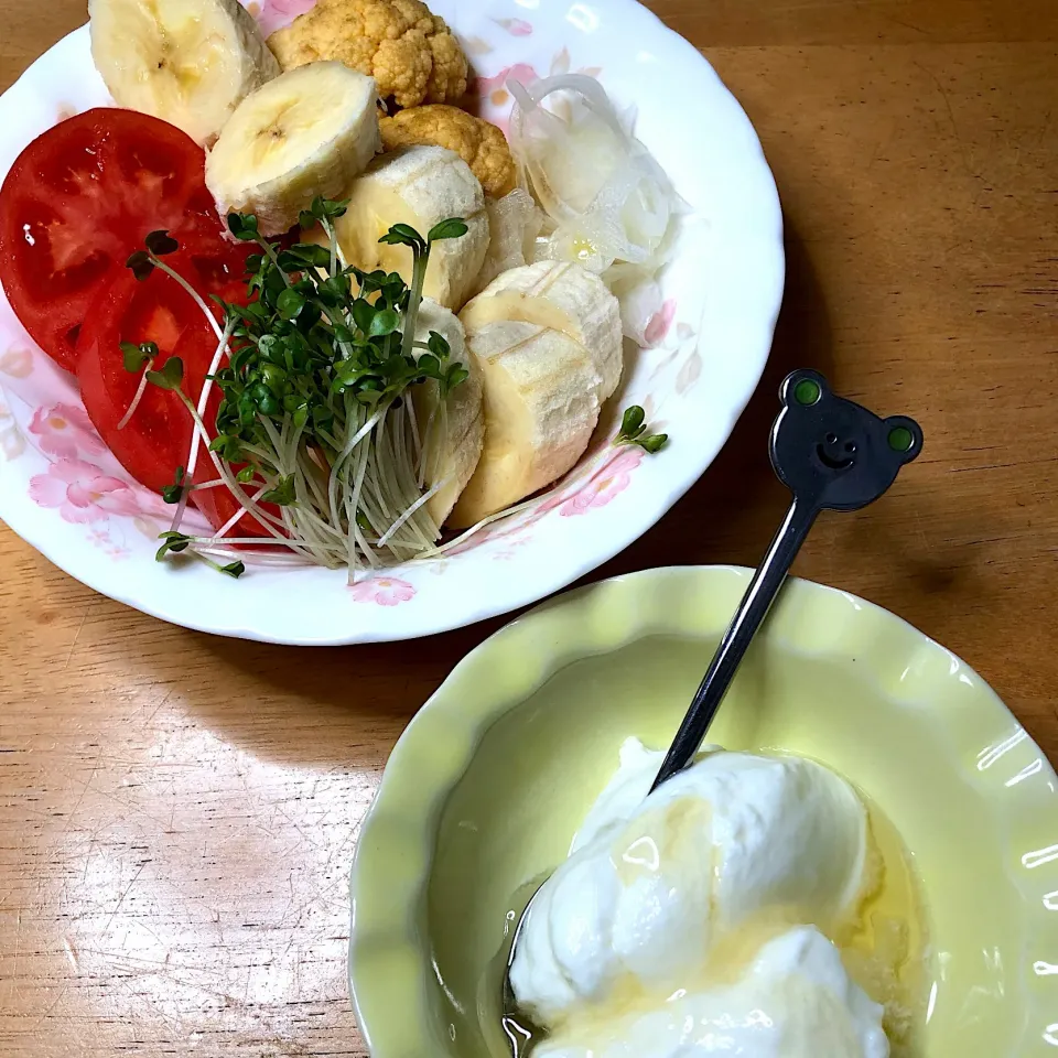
Now determine: the spoon handle or the cauliflower floret at column 457, row 140, which is farther from the camera? Answer in JSON.
Answer:
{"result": "cauliflower floret"}
How far from the camera would you say the banana slice at column 450, row 422 is (mm)? Answer in JSON.
Answer:
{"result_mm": 279}
What is the distance between the tomato slice at column 155, row 405 and the black bear-shaped spoon at column 818, row 482, measured point to point (mm)? Answer in JSON.
Answer:
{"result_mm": 128}
